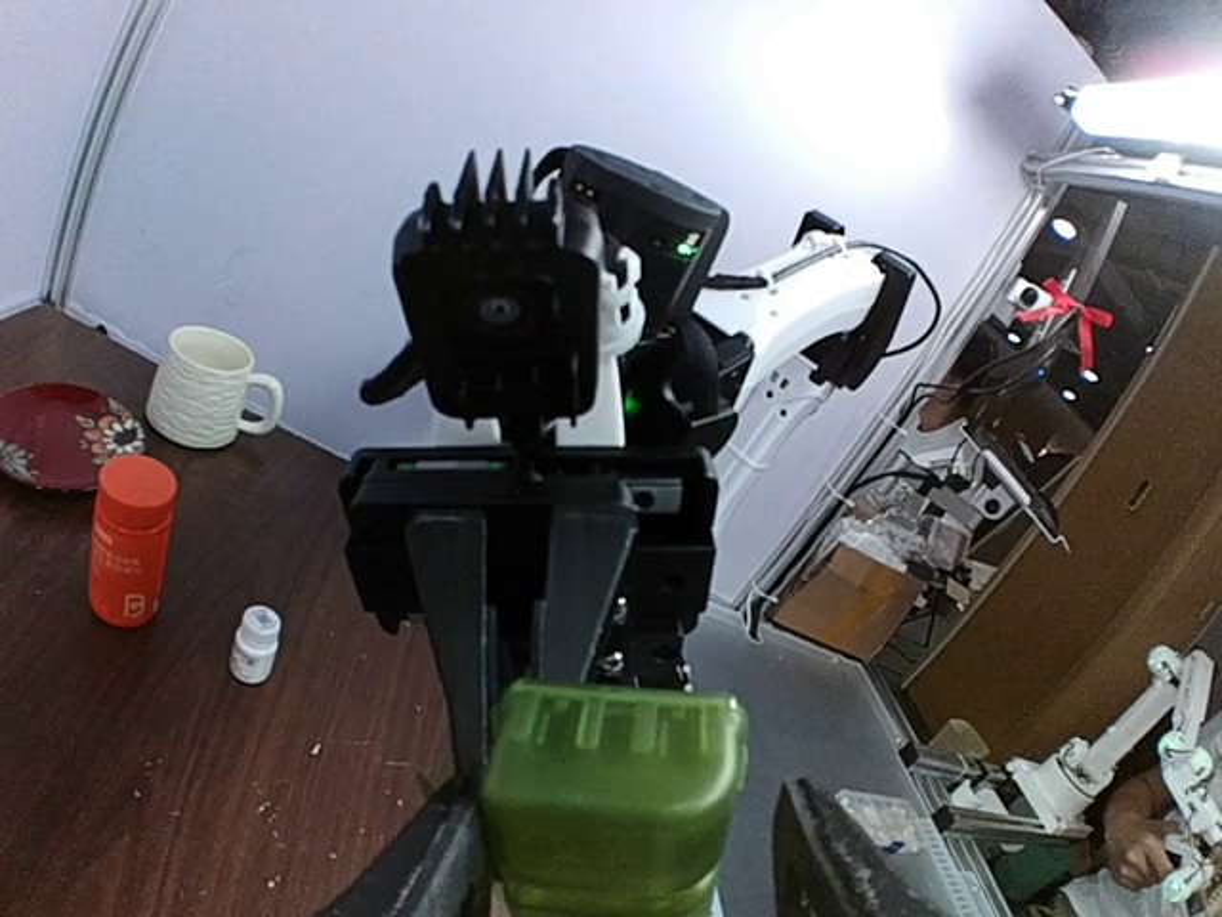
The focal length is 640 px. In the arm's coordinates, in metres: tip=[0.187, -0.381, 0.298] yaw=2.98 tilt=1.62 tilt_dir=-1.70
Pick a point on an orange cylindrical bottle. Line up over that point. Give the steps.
Orange cylindrical bottle: at (138, 488)
Where the gripper would land: (635, 811)
Gap right in the image: about -0.242 m
Gap up in the image: about 0.213 m
Image right, in the arm's axes = (cos(yaw), sin(yaw)) = (cos(2.98), sin(2.98)) = (-0.987, 0.161)
Image up, in the arm's axes = (-sin(yaw), cos(yaw)) = (-0.161, -0.987)
Move = gap right * image right + gap up * image up = -0.242 * (-0.987, 0.161) + 0.213 * (-0.161, -0.987) = (0.205, -0.249) m
Target = tip + move = (0.187, -0.381) + (0.205, -0.249) = (0.392, -0.630) m
Distance to move = sqrt(0.205^2 + (-0.249)^2) = 0.323 m
Lined up already (within 0.02 m)? 0.323 >= 0.02, so no
